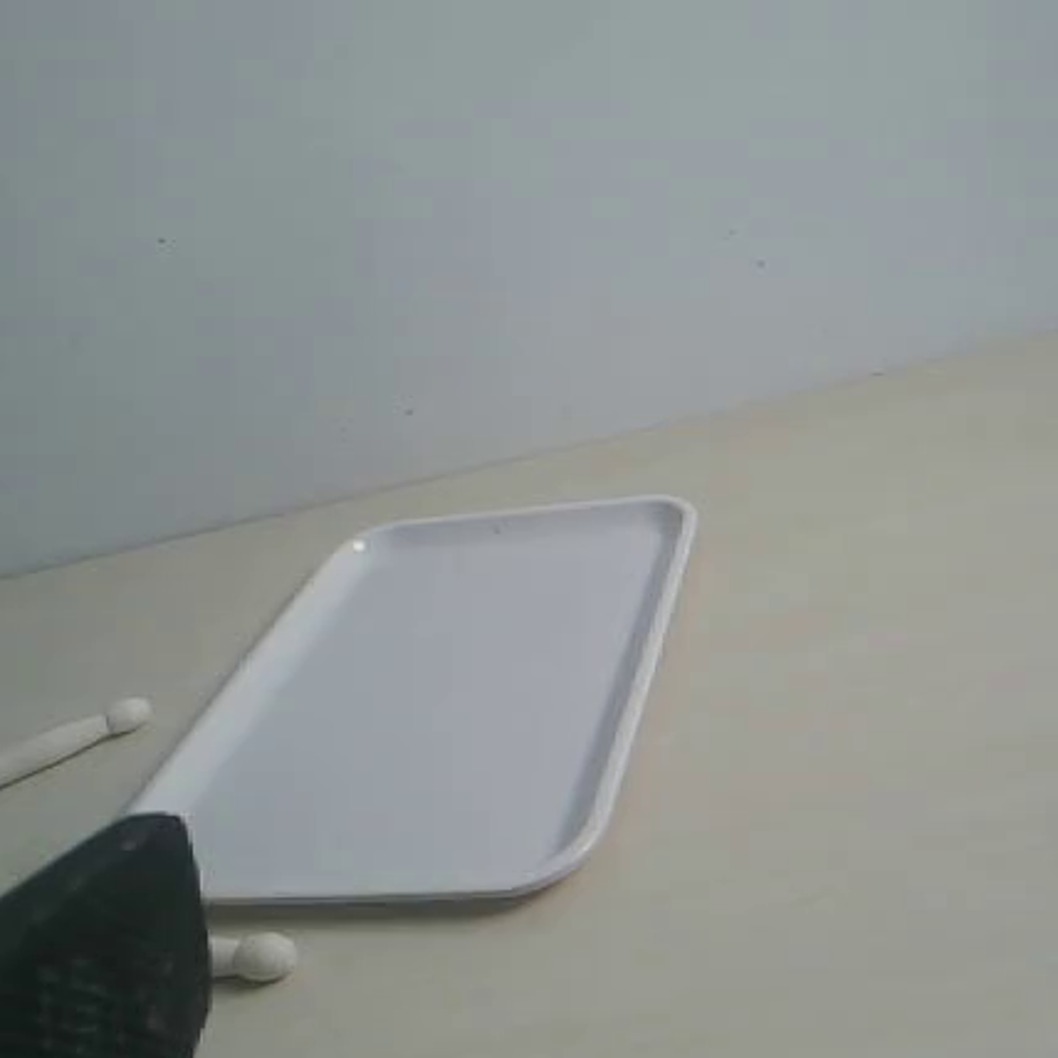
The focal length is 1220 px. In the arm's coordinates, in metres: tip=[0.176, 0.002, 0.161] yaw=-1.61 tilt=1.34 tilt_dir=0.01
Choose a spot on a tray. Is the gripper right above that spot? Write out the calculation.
Tray: pixel (418, 740)
Where the gripper would land: below the image
Offset right in the image ≈ -0.137 m
Offset up in the image ≈ 0.281 m
Image right, in the arm's axes = (cos(yaw), sin(yaw)) = (cos(-1.61), sin(-1.61)) = (-0.039, -0.999)
Image up, in the arm's axes = (-sin(yaw), cos(yaw)) = (0.999, -0.039)
Move = offset right × image right + offset up × image up = -0.137 × (-0.039, -0.999) + 0.281 × (0.999, -0.039) = (0.286, 0.126) m
Target = tip + move = (0.176, 0.002) + (0.286, 0.126) = (0.462, 0.128) m
Distance to move = √(0.286² + 0.126²) = 0.313 m
Lined up (within 0.02 m)? 0.313 ≥ 0.02, so no
